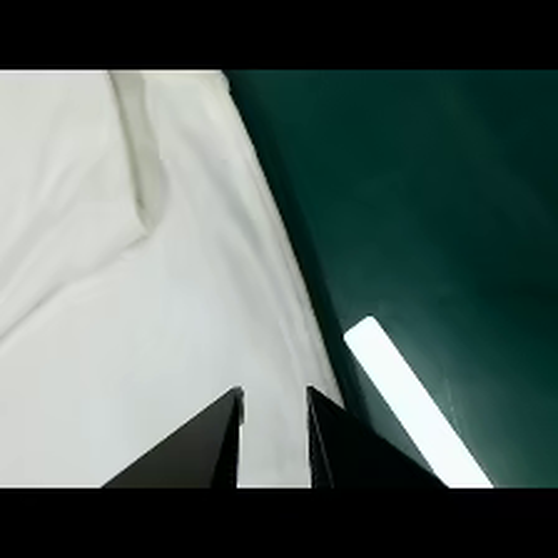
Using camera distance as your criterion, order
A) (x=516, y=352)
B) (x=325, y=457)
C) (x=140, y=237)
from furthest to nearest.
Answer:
(x=140, y=237) > (x=516, y=352) > (x=325, y=457)

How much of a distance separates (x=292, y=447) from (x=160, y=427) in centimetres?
8.0

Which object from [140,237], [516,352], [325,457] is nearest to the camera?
[325,457]

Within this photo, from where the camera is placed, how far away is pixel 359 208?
230 mm

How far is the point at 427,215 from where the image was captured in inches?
8.48

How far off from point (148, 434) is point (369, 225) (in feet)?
0.557

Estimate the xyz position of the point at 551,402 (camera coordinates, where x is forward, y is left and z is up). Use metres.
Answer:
(0.203, -0.110, -0.033)

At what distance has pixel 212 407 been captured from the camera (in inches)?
5.91

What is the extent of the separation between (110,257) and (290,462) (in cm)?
14.1

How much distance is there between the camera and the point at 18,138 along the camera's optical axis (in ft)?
1.066

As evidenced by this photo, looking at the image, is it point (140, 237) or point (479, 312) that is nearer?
point (479, 312)

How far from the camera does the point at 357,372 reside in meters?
0.244

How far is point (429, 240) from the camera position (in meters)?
0.217

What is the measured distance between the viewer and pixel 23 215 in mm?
329

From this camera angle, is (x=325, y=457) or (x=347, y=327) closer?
(x=325, y=457)

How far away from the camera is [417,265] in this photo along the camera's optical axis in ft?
0.726

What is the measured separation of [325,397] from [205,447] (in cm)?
4.2

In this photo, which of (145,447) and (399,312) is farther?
(145,447)

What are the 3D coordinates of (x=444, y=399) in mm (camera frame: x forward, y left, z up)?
(225, -80, -35)

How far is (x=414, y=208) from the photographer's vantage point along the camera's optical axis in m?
0.218

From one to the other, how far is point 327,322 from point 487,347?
0.213 feet

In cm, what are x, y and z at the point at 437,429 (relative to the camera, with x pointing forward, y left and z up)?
(22.8, -7.8, -4.8)
